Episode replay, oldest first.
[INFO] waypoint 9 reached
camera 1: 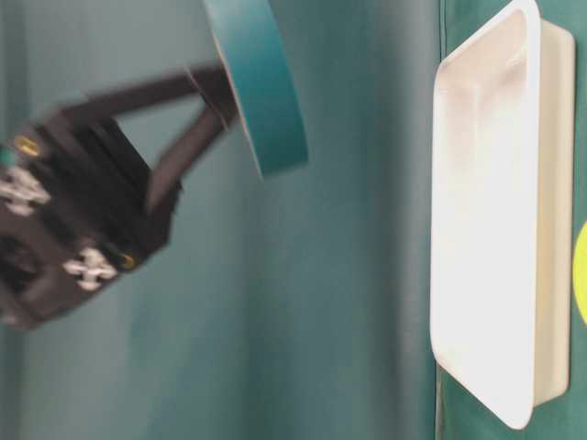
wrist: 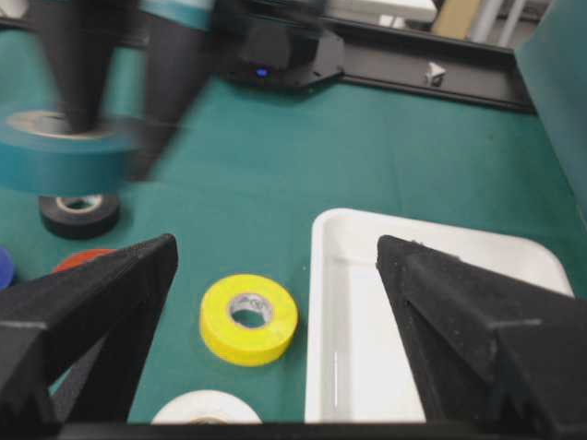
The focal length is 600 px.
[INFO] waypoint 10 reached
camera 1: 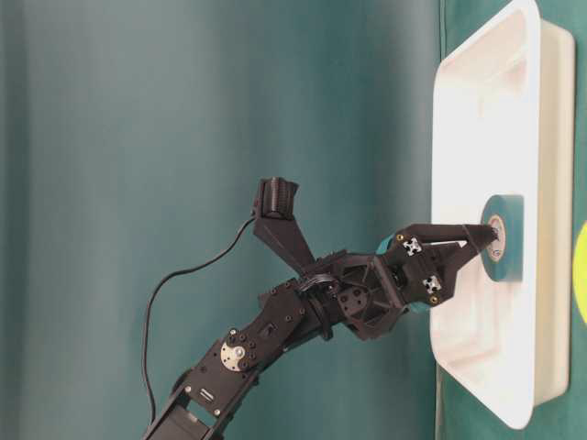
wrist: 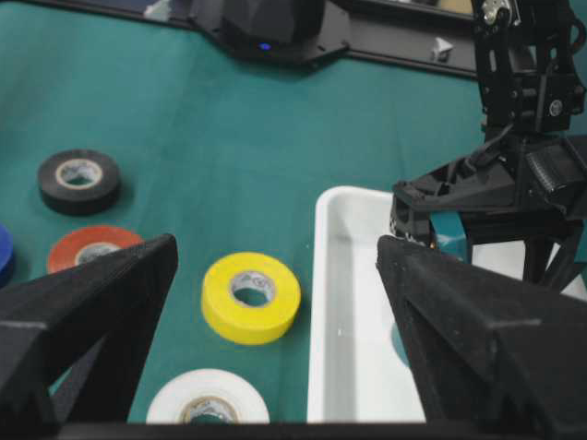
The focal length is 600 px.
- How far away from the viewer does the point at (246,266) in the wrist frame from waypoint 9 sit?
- 50.2 cm
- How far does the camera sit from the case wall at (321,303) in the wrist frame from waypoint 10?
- 41.4 cm
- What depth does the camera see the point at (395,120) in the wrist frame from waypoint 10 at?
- 66.9 cm
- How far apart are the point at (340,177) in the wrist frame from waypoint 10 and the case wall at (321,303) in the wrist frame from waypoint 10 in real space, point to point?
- 19.4 cm
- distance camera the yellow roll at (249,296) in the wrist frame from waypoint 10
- 45.6 cm
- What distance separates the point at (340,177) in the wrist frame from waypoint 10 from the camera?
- 57.9 cm
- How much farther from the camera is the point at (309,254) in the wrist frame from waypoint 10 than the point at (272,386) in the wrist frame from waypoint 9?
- 7.8 cm
